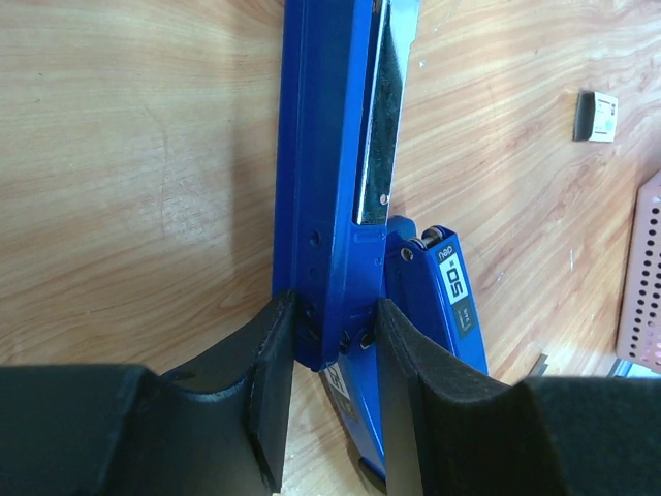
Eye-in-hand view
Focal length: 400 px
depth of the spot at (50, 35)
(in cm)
9.2 cm

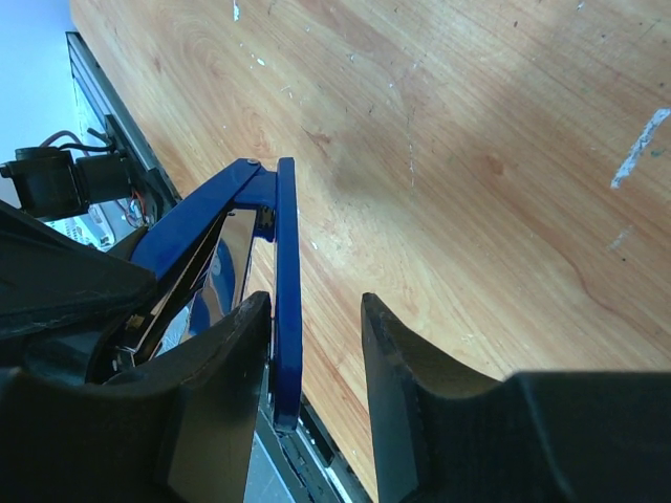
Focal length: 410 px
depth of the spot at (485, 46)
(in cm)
15.2 cm

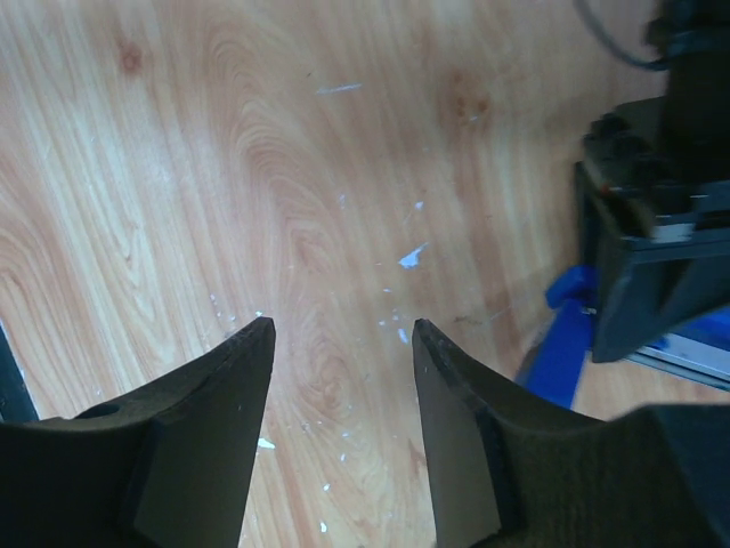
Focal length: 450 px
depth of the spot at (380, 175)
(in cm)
22.9 cm

